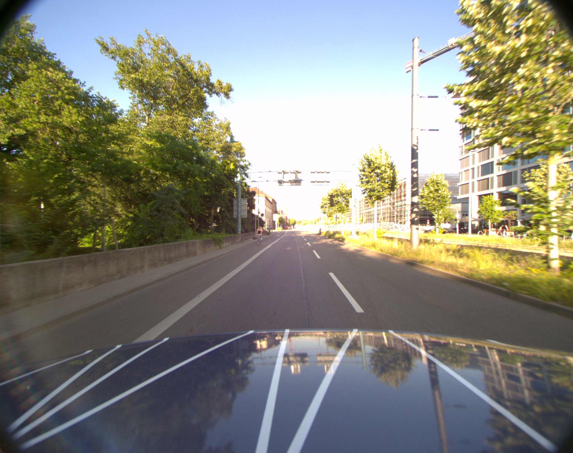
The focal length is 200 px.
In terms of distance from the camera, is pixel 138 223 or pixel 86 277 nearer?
pixel 86 277

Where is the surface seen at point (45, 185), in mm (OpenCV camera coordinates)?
(-7609, -1359, 6313)

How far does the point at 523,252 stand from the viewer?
10.7 metres

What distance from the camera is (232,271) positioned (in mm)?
7627

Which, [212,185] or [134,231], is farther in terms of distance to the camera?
[212,185]

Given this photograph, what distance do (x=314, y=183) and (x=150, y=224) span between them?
1398cm

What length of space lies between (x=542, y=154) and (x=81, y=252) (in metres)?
12.7

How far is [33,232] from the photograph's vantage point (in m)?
5.31

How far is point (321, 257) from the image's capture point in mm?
10368

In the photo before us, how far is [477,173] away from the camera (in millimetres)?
43782

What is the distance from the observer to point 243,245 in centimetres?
1659

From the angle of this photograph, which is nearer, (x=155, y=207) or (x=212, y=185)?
(x=155, y=207)

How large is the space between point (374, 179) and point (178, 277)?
12.9m

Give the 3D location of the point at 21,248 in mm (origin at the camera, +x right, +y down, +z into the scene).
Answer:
(-6487, 484, 4901)

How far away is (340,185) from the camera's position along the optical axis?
23818 millimetres

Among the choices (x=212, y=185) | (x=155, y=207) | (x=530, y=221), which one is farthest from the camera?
(x=212, y=185)

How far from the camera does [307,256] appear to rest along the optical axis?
428 inches

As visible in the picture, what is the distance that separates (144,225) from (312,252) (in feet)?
29.7

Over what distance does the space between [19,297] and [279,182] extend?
1748 centimetres

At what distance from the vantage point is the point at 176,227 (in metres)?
10.7

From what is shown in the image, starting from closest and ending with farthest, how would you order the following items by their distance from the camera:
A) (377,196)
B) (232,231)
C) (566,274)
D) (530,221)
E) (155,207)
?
(530,221) → (566,274) → (155,207) → (377,196) → (232,231)

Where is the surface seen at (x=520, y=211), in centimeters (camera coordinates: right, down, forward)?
(559, -42, 483)

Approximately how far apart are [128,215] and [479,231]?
50.9 metres
